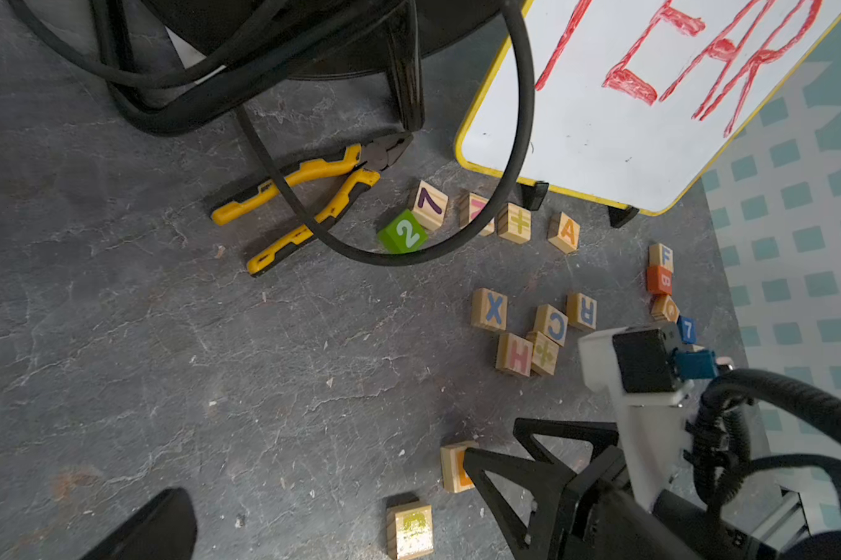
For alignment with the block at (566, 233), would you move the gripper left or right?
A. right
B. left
A

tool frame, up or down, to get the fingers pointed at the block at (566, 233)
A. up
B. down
B

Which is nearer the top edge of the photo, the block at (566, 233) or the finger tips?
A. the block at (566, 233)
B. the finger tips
A

